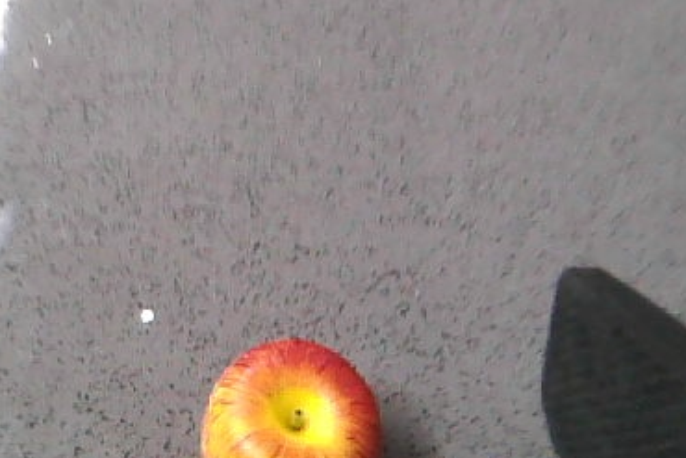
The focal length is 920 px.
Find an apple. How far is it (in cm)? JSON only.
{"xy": [293, 421], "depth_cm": 35.2}
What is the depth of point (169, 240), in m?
0.476
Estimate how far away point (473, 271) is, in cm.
46.7
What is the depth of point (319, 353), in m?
0.370
